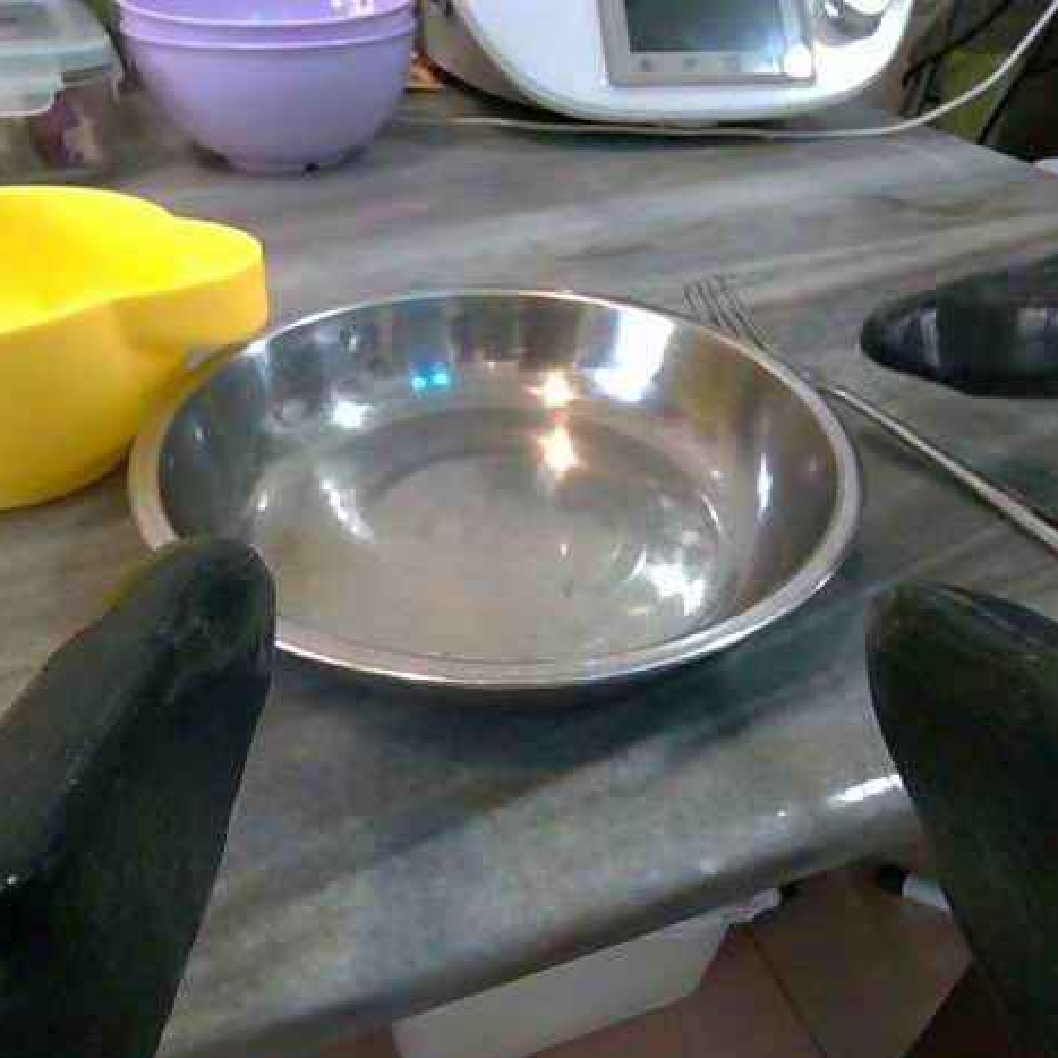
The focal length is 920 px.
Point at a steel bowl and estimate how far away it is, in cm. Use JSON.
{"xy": [501, 485], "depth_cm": 24.0}
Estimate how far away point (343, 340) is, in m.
0.251
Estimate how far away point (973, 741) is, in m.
0.082
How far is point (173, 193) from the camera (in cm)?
42.8
